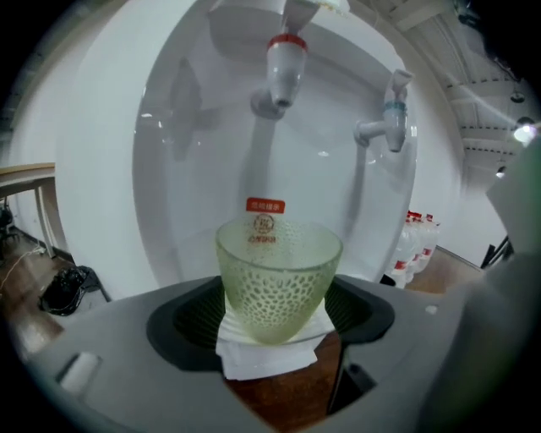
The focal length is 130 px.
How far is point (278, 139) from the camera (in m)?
0.115
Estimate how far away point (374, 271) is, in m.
0.197
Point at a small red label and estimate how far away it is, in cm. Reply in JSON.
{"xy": [265, 205], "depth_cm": 13.0}
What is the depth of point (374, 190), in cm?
15.1
